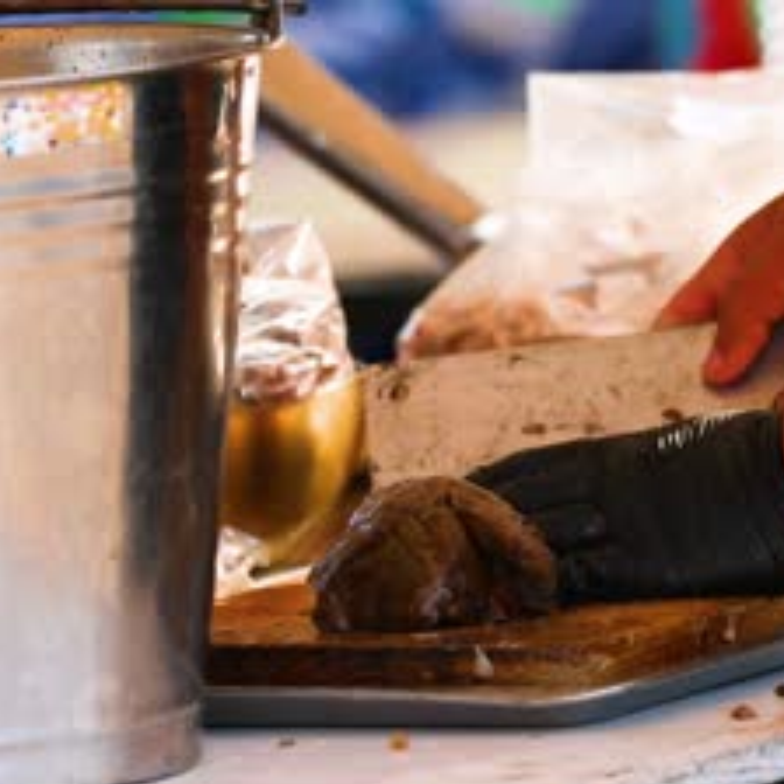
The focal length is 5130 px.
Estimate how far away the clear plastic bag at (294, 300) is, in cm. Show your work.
Endpoints: (294, 221), (294, 398)
Actual size ≈ 8.7 cm
Apparent size = 398 - 221 = 177 px
Depth = focal length · actual size / apparent size = 5130 · 8.7 / 177 = 252.2 cm
